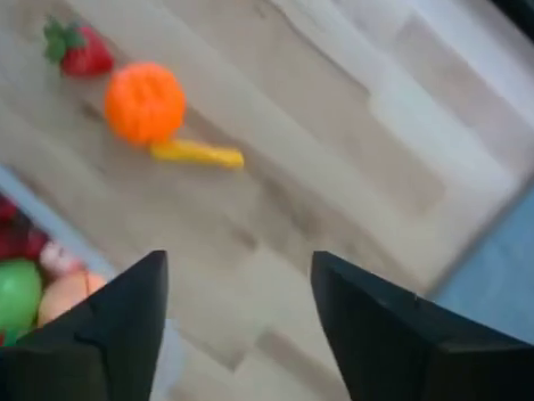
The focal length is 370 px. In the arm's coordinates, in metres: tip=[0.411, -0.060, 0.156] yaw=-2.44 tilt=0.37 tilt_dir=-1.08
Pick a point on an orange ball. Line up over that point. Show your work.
Orange ball: pixel (146, 101)
Where the gripper would land: (211, 229)
Error right in the picture ~ -0.045 m
Error up in the picture ~ 0.082 m
Picture right, in the arm's axes = (cos(yaw), sin(yaw)) = (cos(-2.44), sin(-2.44)) = (-0.764, -0.645)
Picture up, in the arm's axes = (-sin(yaw), cos(yaw)) = (0.645, -0.764)
Move = error right * picture right + error up * picture up = -0.045 * (-0.764, -0.645) + 0.082 * (0.645, -0.764) = (0.087, -0.034) m
New position = tip + move = (0.411, -0.060) + (0.087, -0.034) = (0.498, -0.094) m
Distance to move = sqrt(0.087**2 + (-0.034)**2) = 0.093 m
Already lined up (within 0.02 m)? 0.093 >= 0.02, so no
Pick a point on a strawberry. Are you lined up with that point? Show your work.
Strawberry: pixel (80, 51)
Where the gripper would land: (211, 229)
Error right in the picture ~ -0.087 m
Error up in the picture ~ 0.115 m
Picture right, in the arm's axes = (cos(yaw), sin(yaw)) = (cos(-2.44), sin(-2.44)) = (-0.764, -0.645)
Picture up, in the arm's axes = (-sin(yaw), cos(yaw)) = (0.645, -0.764)
Move = error right * picture right + error up * picture up = -0.087 * (-0.764, -0.645) + 0.115 * (0.645, -0.764) = (0.141, -0.032) m
New position = tip + move = (0.411, -0.060) + (0.141, -0.032) = (0.552, -0.092) m
Distance to move = sqrt(0.141**2 + (-0.032)**2) = 0.145 m
Lined up (within 0.02 m)? 0.145 >= 0.02, so no
